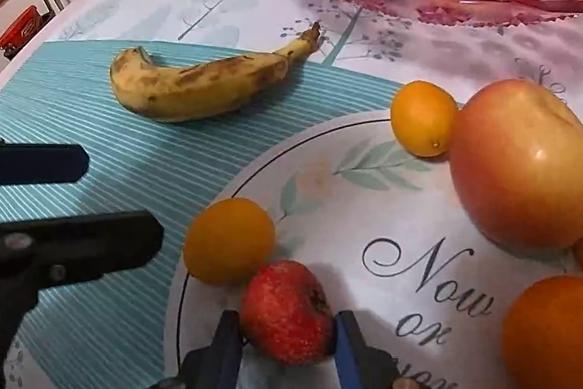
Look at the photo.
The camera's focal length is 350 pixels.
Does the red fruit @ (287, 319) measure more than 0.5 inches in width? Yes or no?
yes
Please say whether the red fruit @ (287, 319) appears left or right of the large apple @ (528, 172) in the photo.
left
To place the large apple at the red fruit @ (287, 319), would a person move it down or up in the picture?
down
